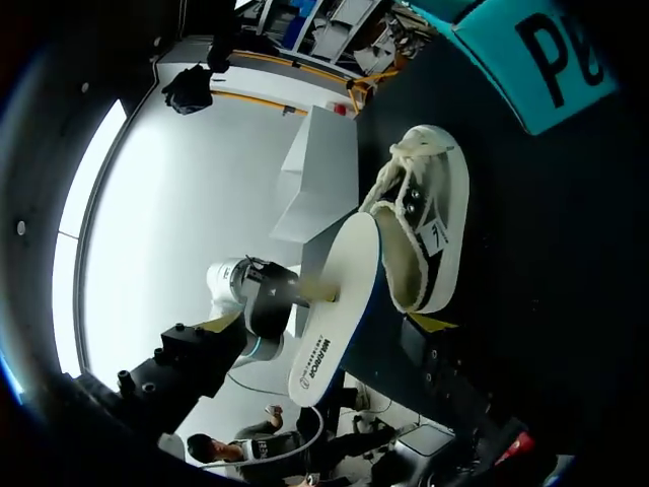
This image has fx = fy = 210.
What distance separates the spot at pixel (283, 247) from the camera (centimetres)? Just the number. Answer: 164.6
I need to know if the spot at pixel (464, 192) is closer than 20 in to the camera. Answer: yep
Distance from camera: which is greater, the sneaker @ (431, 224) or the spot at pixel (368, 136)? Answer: spot at pixel (368, 136)
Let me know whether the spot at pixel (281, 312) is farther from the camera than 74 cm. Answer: nope
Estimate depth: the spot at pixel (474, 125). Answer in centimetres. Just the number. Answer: 20.5
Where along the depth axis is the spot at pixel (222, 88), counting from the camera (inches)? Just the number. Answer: 59.5
